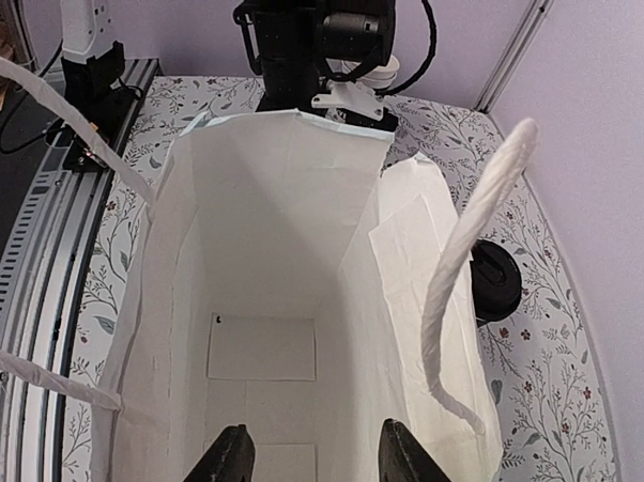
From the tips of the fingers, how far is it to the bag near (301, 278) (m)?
0.221
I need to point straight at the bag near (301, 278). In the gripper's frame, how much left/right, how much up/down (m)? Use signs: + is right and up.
[-0.007, -0.064]
